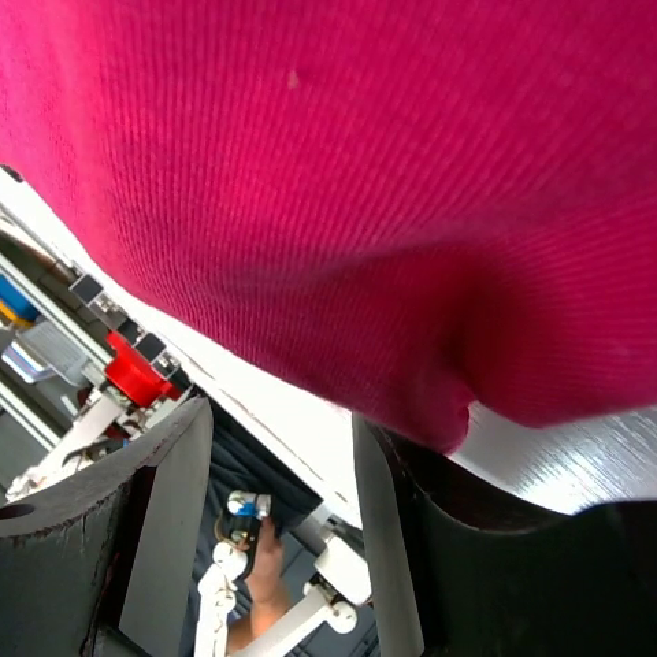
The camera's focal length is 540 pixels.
| jaw tip to the cloth at (x=424, y=205) distance (centimetres) | 10.3 |
